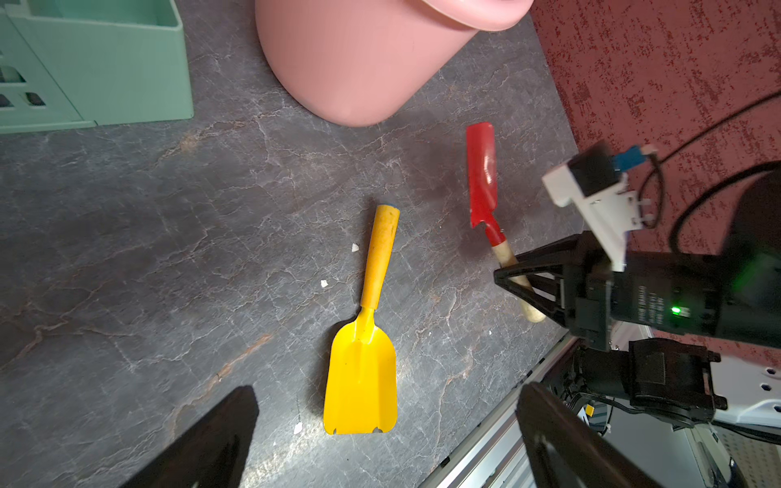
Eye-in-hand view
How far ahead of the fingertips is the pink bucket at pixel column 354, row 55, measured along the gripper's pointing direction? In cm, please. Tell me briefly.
Around 18.4 cm forward.
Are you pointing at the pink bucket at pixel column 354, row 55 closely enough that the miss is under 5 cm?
no
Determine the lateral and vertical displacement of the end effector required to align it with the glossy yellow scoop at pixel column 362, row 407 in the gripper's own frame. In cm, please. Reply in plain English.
2.2 cm to the left and 14.8 cm down, then it's aligned.
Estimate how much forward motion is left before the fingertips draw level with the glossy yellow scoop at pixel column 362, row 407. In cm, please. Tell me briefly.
Around 9.5 cm forward.
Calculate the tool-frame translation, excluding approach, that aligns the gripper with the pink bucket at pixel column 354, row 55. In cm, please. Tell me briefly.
Shift 2.5 cm to the left and 11.3 cm up.
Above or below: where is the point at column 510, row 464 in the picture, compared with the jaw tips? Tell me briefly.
The point at column 510, row 464 appears below the jaw tips in the picture.
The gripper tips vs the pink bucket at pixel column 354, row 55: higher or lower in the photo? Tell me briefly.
In the photo, the gripper tips appear lower than the pink bucket at pixel column 354, row 55.
